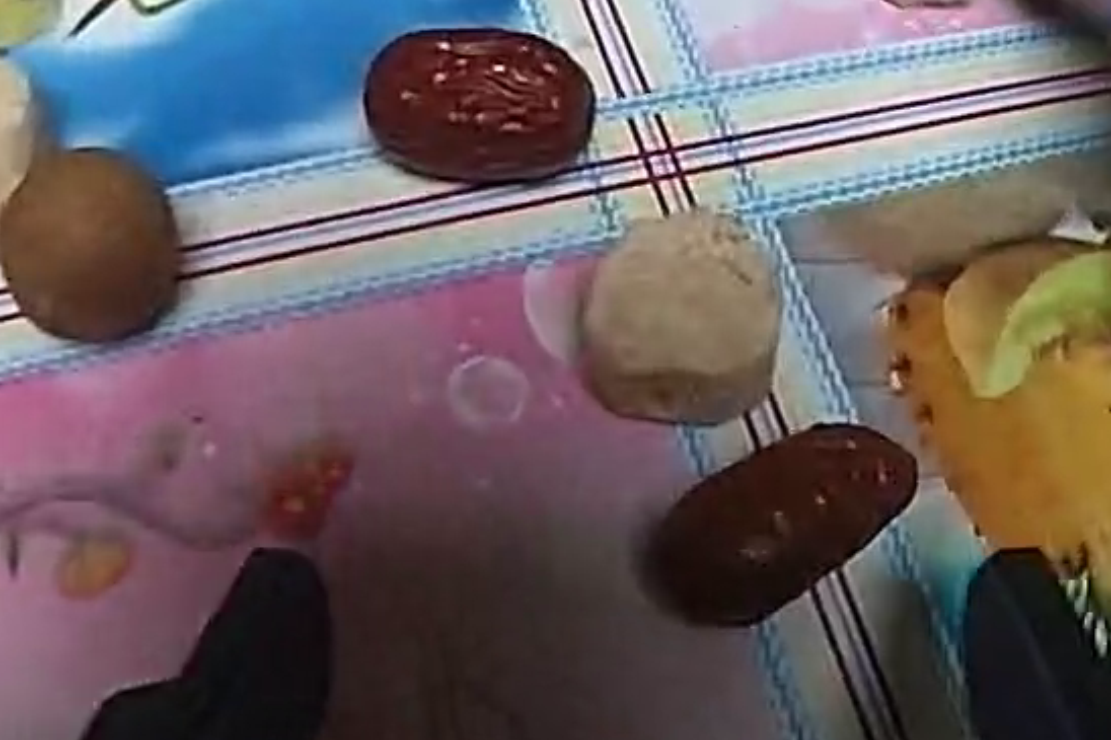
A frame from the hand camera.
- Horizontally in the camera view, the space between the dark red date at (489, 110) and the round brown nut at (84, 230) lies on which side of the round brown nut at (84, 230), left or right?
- right
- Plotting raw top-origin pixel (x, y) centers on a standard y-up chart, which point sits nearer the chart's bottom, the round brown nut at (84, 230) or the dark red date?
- the dark red date
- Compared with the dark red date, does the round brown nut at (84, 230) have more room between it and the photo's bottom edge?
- no
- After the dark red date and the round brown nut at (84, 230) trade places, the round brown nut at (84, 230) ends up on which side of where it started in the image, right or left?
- right
